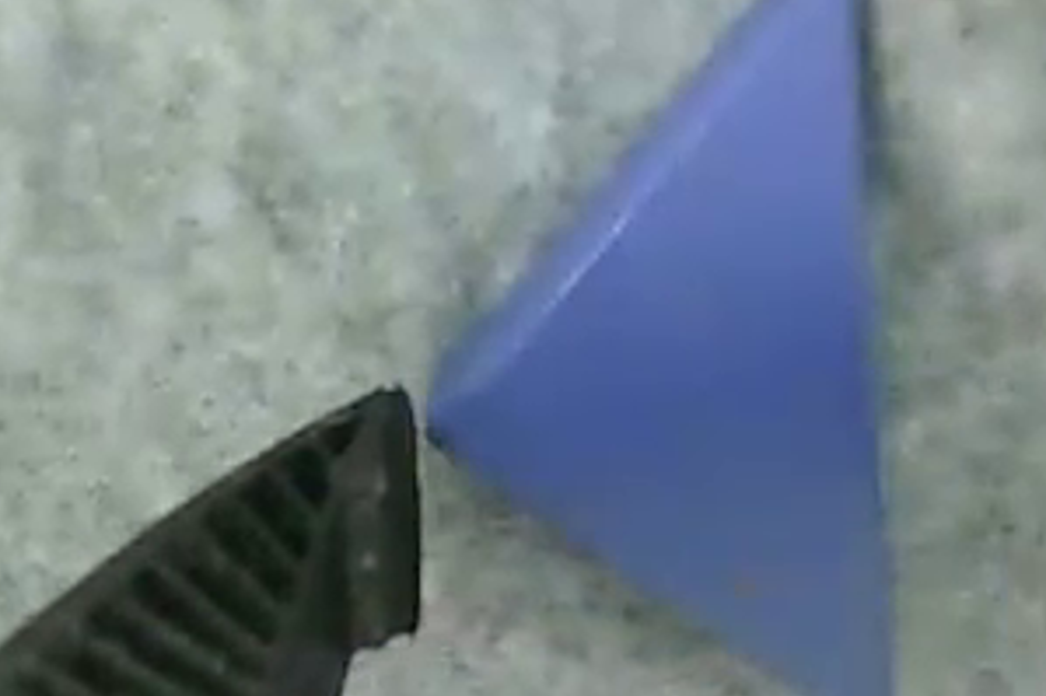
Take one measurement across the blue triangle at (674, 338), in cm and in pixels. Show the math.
True size ≈ 3.1 cm
Opposite edges: (452, 348), (868, 330)
Apparent size = sqrt((868 - 452)^2 + (348 - 330)^2) = 416 px
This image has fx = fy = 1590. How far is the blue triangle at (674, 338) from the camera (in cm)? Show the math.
Depth = focal length * true size / apparent size = 1590 * 3.1 / 416 = 11.8 cm
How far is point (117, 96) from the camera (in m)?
0.120
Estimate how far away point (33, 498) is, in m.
0.130
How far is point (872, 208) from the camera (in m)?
0.124
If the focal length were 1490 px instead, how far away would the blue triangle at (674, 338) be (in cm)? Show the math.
Depth = focal length * true size / apparent size = 1490 * 3.1 / 416 = 11.1 cm
